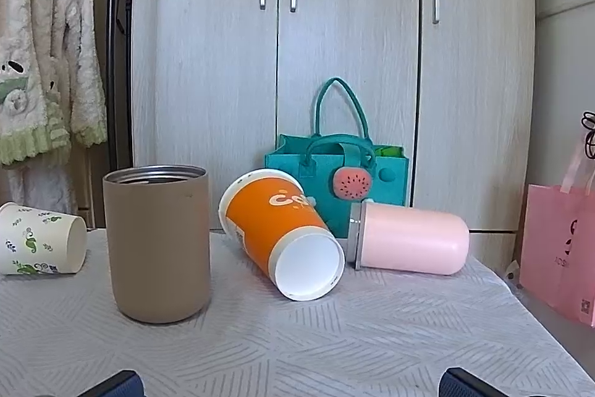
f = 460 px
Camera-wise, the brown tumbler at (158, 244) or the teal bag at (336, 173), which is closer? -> The brown tumbler.
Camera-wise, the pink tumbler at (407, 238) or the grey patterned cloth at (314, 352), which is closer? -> The grey patterned cloth.
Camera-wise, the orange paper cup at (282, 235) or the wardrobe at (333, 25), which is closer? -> The orange paper cup.
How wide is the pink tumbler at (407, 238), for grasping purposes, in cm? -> 5.9 cm.
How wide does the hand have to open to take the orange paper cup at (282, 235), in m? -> 0.067 m.
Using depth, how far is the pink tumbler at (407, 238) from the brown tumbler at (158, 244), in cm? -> 22.2 cm.
